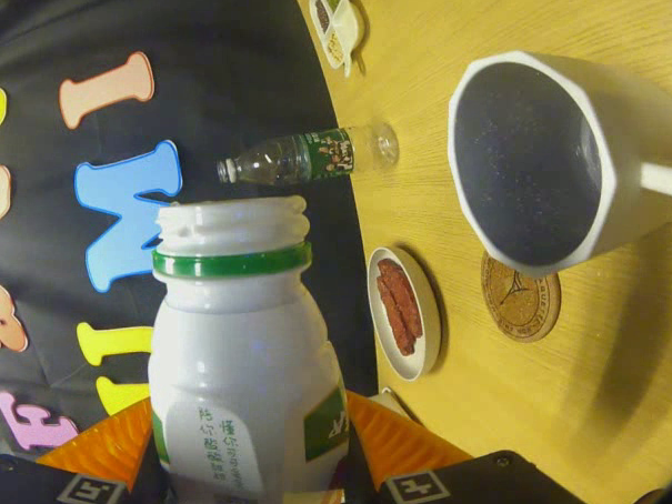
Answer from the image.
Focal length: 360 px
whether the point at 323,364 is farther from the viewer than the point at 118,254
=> No
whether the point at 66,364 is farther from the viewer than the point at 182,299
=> Yes
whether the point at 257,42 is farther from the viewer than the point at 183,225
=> Yes
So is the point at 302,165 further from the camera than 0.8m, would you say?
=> No
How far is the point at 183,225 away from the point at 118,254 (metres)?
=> Between the point at 183,225 and the point at 118,254, the distance is 0.719m.
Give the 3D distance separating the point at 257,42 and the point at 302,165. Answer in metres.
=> Taking depth into account, the point at 257,42 and the point at 302,165 are 0.475m apart.
